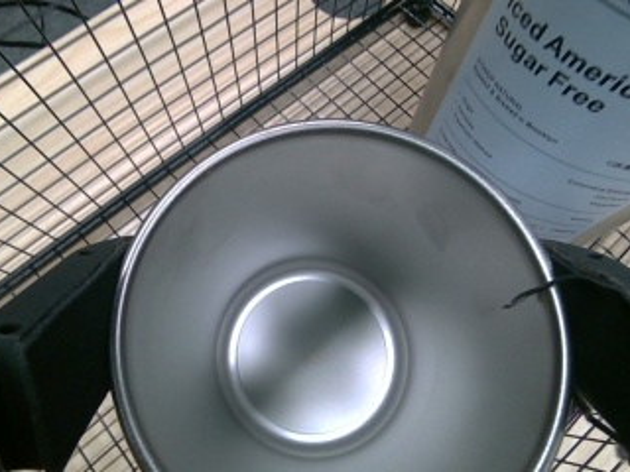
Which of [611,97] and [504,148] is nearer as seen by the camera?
[611,97]

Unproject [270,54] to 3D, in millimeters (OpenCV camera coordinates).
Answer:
(-25, -103, 241)

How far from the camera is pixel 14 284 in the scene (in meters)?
0.187

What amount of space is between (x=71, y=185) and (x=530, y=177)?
7.95 inches

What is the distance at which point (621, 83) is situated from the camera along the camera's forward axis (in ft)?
0.287

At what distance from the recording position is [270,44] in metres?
0.244

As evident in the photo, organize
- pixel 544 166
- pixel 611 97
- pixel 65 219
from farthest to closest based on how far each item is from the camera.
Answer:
pixel 65 219
pixel 544 166
pixel 611 97

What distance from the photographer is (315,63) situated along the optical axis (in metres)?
0.234

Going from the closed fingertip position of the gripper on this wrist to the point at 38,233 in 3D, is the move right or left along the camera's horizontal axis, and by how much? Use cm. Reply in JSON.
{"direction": "left", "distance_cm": 13.8}

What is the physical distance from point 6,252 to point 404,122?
0.683ft

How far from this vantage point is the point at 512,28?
0.321 ft

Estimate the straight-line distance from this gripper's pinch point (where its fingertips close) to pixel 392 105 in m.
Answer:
0.147

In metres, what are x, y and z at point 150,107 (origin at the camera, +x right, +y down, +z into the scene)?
(-0.089, -0.070, 0.226)

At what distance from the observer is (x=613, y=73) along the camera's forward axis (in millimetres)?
87

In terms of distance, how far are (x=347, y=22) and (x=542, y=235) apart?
0.537 ft

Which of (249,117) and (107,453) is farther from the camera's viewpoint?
(249,117)

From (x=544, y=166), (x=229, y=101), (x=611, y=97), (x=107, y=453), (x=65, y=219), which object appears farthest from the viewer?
(x=229, y=101)

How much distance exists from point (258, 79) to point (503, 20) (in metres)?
0.147

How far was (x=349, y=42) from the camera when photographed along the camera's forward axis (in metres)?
0.242

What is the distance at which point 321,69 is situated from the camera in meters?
0.236

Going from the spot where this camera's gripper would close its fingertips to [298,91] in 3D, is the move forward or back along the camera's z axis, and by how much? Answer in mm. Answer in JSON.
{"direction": "forward", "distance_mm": 117}

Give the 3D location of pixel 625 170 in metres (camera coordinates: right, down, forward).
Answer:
(0.074, -0.016, 0.105)

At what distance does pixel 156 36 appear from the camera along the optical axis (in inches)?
9.55

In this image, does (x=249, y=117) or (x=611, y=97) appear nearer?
(x=611, y=97)

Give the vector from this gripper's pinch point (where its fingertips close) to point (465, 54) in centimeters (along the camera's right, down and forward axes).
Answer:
(3.6, -5.7, 0.4)

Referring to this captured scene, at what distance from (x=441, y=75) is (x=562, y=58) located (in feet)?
0.153
